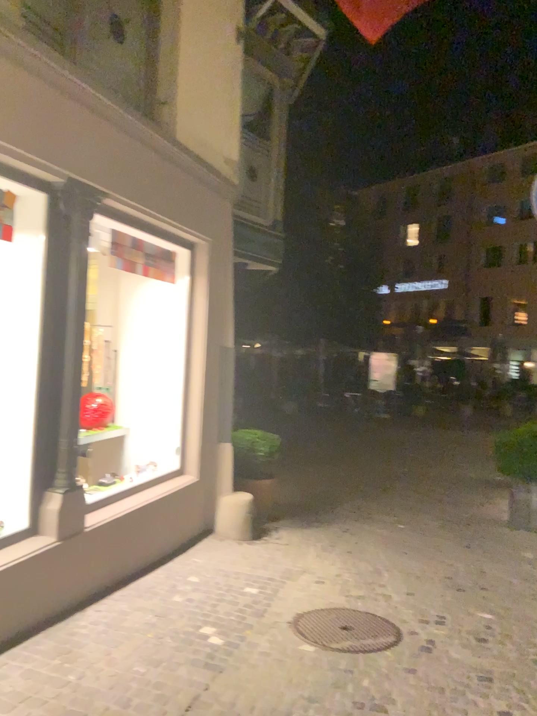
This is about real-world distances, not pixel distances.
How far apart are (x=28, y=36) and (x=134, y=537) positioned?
3.36 m

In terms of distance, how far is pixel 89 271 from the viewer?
392 cm

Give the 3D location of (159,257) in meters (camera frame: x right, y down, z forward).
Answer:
(-0.90, -0.77, 4.97)

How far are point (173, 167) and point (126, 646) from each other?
340 centimetres

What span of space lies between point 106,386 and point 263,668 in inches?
79.5

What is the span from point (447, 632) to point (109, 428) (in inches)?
104

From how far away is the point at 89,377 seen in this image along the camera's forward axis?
155 inches

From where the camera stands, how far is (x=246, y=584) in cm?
463

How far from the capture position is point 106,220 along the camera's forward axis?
4.11m

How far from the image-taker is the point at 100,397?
401 cm

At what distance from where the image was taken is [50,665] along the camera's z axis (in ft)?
10.4

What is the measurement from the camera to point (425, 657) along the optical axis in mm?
3539

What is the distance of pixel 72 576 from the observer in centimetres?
378

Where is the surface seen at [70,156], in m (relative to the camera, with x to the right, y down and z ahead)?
(-1.17, -1.15, 3.53)

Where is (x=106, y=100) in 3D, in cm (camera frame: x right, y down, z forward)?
(-104, -161, 384)

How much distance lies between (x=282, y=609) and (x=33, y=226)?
122 inches

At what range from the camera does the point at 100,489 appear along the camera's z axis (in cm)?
432
